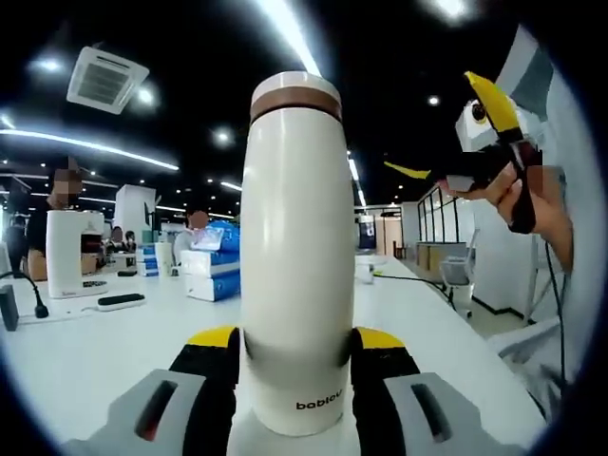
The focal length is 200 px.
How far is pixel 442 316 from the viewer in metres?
0.242

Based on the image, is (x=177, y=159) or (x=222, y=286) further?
(x=177, y=159)

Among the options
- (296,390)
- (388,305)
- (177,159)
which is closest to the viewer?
(296,390)

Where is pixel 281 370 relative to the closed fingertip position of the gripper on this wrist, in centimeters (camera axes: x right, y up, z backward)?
(-0.7, -1.5, 4.2)

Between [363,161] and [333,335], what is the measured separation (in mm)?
4762

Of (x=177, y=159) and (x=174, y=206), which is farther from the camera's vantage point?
(x=174, y=206)

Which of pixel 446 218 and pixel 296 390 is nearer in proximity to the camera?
pixel 296 390

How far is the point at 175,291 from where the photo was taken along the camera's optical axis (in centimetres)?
46.1

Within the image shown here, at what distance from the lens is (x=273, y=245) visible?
8.5cm

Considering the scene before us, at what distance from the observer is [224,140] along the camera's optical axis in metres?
3.292

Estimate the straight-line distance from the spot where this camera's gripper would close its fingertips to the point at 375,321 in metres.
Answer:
0.209

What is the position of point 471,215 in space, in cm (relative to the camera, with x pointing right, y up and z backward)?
(342.6, 40.4, -296.5)

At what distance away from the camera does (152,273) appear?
2.145 feet

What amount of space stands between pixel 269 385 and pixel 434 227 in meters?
6.438

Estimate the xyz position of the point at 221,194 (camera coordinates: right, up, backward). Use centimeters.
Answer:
(-235.7, 120.7, -553.5)

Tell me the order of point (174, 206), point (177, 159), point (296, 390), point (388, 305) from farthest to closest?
point (174, 206), point (177, 159), point (388, 305), point (296, 390)

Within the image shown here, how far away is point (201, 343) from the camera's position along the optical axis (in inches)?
3.04

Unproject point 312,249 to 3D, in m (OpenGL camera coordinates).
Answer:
(0.004, -0.006, -0.085)

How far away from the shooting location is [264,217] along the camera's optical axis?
0.088m

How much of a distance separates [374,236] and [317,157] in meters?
6.011

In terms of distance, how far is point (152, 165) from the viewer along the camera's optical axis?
3.724 metres

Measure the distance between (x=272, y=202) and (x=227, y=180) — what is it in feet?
18.550

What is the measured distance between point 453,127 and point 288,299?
13.244ft

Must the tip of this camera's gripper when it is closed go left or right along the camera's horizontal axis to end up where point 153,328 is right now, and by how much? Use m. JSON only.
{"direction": "left", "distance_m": 0.222}

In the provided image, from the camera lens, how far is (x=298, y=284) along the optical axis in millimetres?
83

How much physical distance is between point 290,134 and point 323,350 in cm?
10.5

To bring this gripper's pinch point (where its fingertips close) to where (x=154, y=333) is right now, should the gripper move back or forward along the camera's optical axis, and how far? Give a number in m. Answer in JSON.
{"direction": "forward", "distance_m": 0.078}
